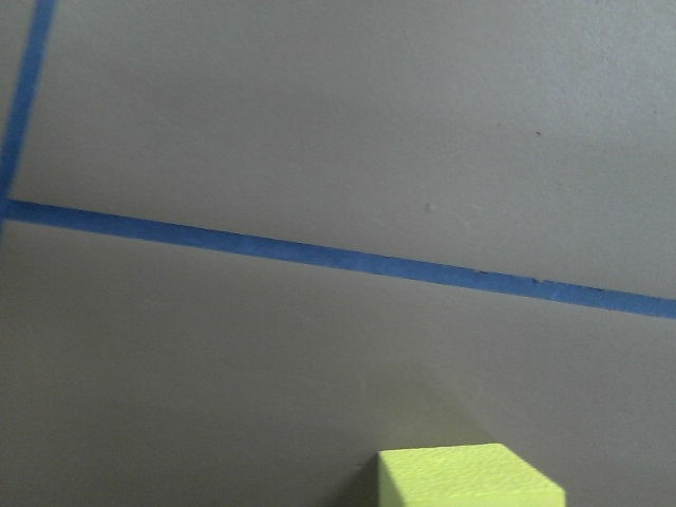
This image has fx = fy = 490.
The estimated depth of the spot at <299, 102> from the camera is 25.1 cm.
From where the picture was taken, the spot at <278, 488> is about 23.2 cm away.
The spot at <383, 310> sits 24.5 cm from the camera.
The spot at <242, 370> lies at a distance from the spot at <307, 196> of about 9.1 cm.
